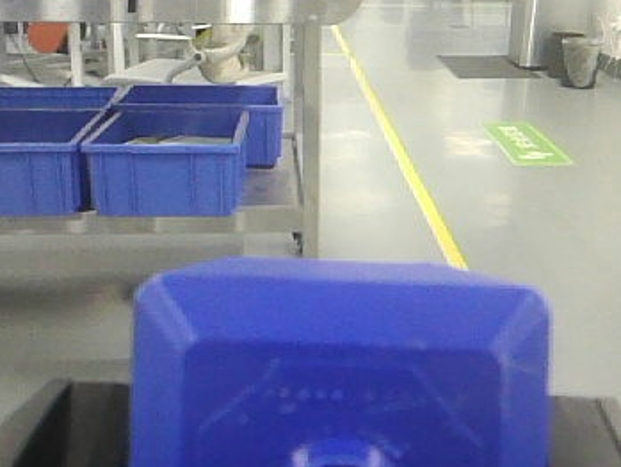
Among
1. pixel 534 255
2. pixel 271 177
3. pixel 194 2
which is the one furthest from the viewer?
pixel 534 255

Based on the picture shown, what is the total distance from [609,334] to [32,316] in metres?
1.573

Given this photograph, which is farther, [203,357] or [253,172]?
[253,172]

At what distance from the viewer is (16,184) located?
1.966 metres

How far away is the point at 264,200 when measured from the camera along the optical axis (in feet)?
7.078

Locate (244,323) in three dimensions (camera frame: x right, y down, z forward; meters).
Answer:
(-0.007, 0.009, 0.088)

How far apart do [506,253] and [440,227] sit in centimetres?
28.8

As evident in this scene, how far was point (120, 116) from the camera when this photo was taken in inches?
91.06

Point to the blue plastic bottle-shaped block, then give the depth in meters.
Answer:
[337, 460], 0.084 meters

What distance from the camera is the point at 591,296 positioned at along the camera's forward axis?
2.574 meters

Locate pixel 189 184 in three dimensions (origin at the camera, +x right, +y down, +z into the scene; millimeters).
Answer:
(-273, -110, 1987)

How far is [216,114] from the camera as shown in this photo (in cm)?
241.7

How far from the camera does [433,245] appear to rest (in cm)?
294.2

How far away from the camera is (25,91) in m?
2.535

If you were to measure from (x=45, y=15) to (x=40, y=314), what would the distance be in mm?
881

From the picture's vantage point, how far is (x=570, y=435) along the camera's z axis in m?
0.101

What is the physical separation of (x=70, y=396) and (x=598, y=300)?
2595 mm

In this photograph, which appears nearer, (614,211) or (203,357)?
(203,357)
